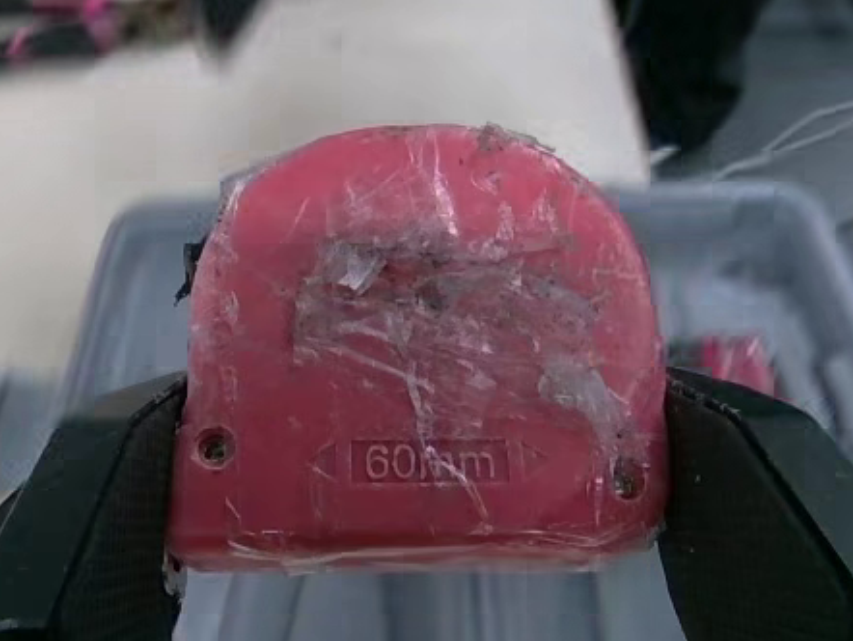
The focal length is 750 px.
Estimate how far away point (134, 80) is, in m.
0.34
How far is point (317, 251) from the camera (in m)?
0.09
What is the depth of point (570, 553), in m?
0.08
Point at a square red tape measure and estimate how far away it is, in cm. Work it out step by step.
Position in the image: (429, 379)
Edge pixels: (191, 350), (661, 343)
Span in pixels = √((661 - 191)² + (350 - 343)²) = 470 px
True span ≈ 5.8 cm
Distance = focal length · true span / span in pixels = 750 · 5.8 / 470 = 9.3 cm
